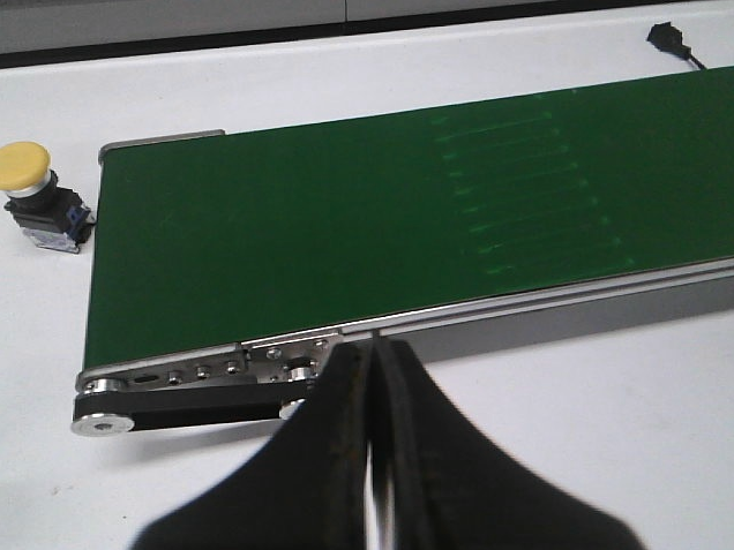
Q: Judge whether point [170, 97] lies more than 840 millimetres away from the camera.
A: no
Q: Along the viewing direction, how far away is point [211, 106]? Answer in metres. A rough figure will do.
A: 0.48 metres
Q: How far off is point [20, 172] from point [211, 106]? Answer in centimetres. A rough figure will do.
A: 18 centimetres
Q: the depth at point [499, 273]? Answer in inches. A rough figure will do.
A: 12 inches
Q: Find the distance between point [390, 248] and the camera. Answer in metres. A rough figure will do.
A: 0.32 metres
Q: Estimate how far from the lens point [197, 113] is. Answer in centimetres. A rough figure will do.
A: 47 centimetres
